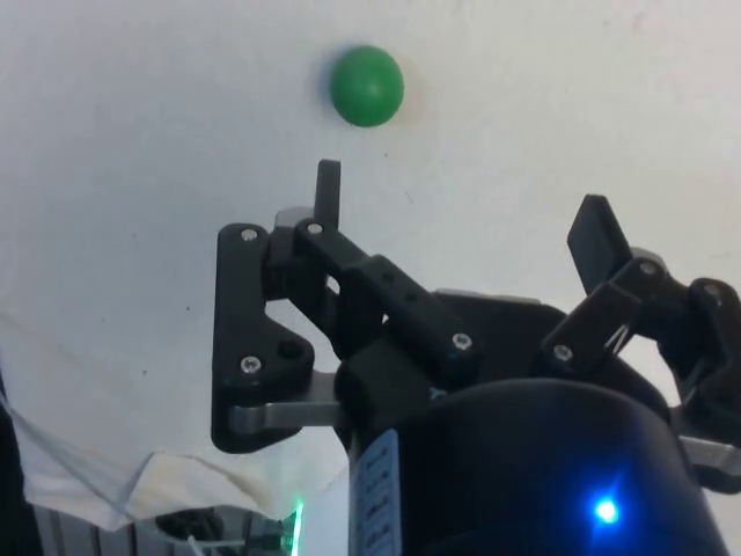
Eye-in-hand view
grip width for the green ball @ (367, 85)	4.3 centimetres
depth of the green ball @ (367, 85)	38.0 centimetres
